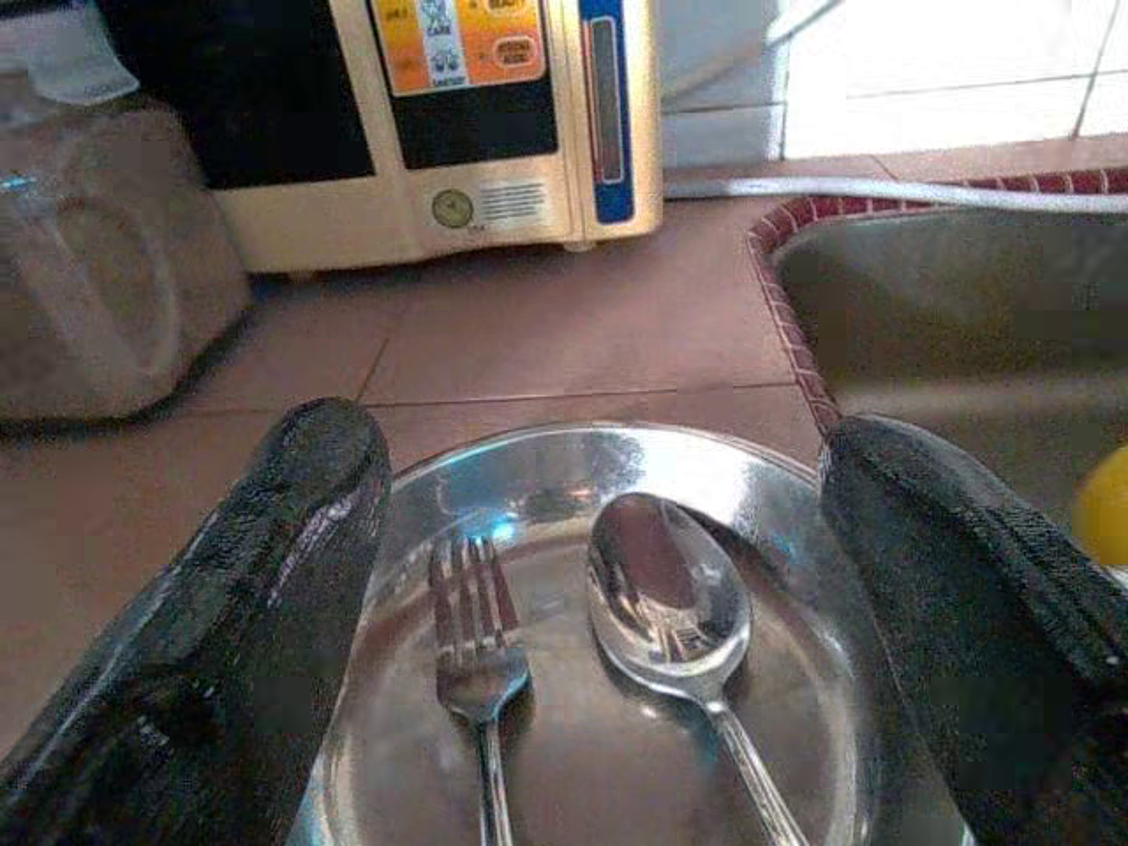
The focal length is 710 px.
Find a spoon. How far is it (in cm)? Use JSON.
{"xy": [674, 607], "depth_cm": 17.7}
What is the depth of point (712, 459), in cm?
20.3
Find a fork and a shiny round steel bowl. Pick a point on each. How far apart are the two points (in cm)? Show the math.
Fork: at (476, 658), depth ~ 18.2 cm
Shiny round steel bowl: at (801, 582), depth ~ 18.0 cm
Gap across the image ~ 8.5 cm
Depth gap = 18.2 - 18.0 = 0.2 cm
Distance = sqrt(gap across the image**2 + depth gap**2) = sqrt(8.5**2 + 0.2**2) = 8.5 cm
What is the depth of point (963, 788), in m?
0.072
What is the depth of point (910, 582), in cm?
8.0
